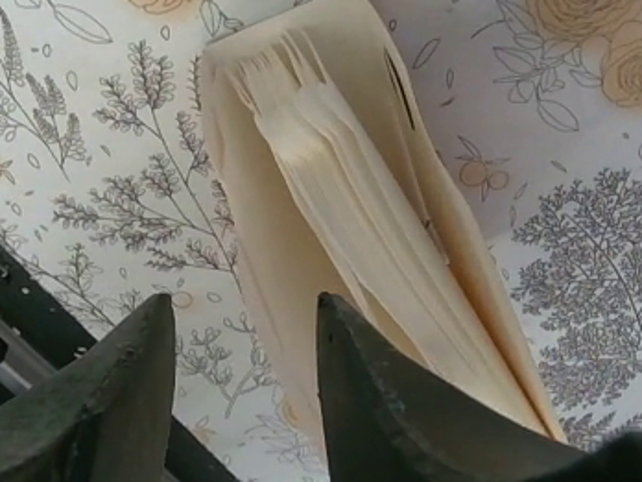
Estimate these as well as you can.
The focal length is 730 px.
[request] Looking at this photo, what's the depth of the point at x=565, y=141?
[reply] Somewhere near 280 mm.
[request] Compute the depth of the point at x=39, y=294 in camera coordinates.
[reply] Maybe 303 mm.
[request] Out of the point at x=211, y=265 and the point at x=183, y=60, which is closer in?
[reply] The point at x=183, y=60 is closer to the camera.
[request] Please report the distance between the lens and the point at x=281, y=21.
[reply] I'd say 236 mm.
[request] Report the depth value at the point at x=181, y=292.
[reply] Close to 303 mm.
